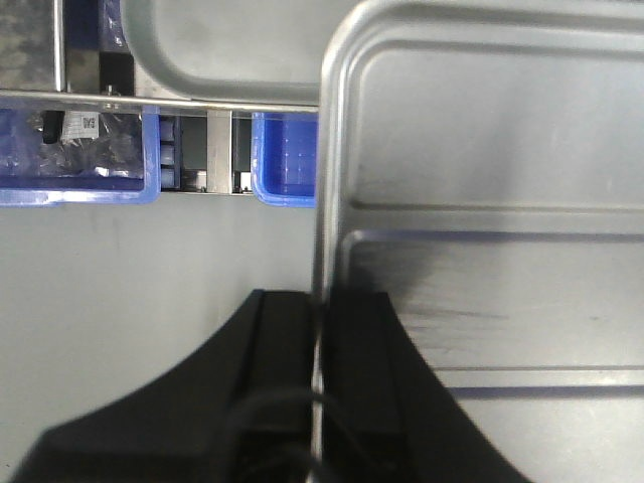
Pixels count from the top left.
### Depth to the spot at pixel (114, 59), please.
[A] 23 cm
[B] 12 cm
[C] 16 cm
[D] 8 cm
[A]

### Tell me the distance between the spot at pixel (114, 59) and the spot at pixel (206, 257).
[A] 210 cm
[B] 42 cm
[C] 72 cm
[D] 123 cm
[C]

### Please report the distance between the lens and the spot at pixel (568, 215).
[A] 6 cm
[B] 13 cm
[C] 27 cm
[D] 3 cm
[B]

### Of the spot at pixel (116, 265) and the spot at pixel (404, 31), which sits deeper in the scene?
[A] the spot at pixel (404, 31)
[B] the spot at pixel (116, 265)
[B]

